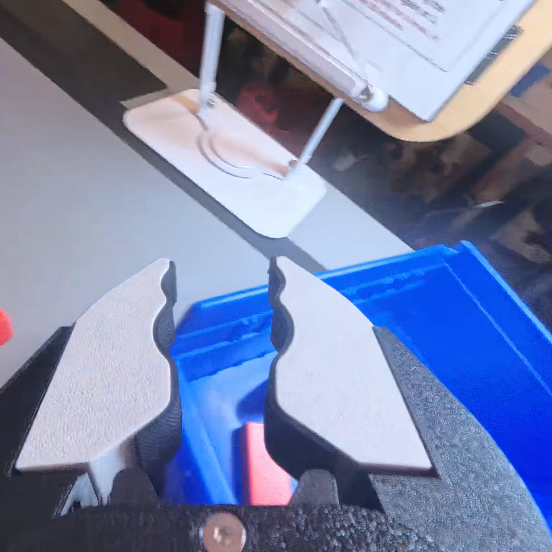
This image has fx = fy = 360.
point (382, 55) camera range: 29.1 centimetres
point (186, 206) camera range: 35.7 centimetres
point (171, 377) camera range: 7.6 centimetres
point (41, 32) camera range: 40.6 centimetres
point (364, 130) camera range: 217.2 centimetres
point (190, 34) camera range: 188.8 centimetres
